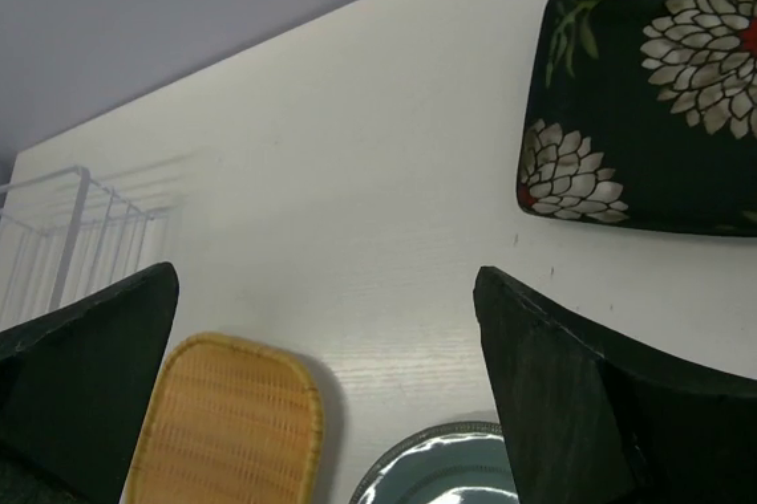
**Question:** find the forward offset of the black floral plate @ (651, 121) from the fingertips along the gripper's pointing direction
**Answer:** 0.196 metres

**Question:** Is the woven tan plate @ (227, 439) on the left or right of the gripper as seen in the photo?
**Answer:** left

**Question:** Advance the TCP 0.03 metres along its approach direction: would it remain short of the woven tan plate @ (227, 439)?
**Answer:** yep

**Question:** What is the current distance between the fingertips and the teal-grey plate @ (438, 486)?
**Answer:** 0.276 metres

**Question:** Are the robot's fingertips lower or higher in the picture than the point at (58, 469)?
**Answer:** higher

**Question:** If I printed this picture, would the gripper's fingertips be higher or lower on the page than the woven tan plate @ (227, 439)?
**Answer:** higher

